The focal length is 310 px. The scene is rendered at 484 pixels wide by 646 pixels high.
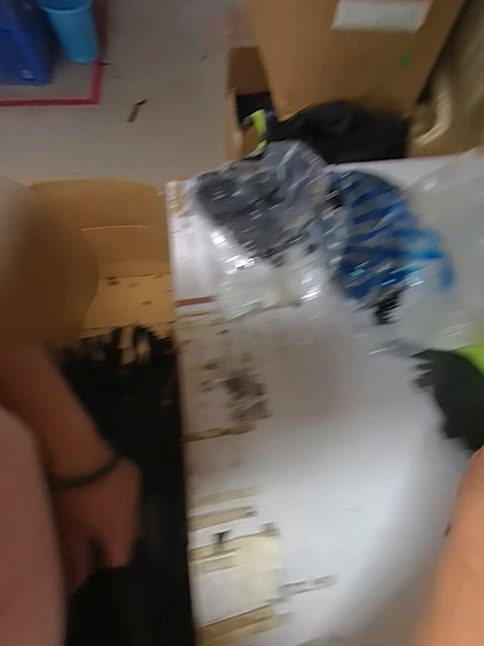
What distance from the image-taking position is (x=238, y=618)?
0.347 metres

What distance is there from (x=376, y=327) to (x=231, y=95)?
1.196 m

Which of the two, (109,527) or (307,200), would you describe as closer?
(109,527)

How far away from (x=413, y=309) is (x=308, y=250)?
18.7 cm

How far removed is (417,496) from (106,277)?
4.095 ft

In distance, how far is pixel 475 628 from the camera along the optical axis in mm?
198

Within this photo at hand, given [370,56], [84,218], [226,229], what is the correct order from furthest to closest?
[84,218]
[370,56]
[226,229]

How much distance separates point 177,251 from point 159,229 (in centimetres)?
63.0

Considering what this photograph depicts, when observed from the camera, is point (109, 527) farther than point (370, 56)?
No

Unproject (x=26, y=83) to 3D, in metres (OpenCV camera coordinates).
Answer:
(-1.162, -1.302, 1.620)

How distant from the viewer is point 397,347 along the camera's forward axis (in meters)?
0.432

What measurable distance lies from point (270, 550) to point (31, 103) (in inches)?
92.73

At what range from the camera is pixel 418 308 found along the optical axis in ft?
1.512

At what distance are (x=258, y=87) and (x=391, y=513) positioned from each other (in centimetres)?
135.3

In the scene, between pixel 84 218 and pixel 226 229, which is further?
pixel 84 218

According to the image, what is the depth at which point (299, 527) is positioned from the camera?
1.239 ft

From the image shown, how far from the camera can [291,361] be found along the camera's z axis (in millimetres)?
446

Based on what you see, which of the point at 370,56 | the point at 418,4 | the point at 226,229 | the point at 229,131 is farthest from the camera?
the point at 229,131

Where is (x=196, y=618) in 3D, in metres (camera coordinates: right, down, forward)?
(-0.044, 0.293, 0.345)

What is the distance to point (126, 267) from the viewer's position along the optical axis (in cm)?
125.4

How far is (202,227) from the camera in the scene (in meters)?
0.522

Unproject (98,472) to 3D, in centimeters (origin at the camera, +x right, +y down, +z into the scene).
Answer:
(-14.2, 14.7, 33.6)

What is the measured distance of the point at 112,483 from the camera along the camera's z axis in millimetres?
338
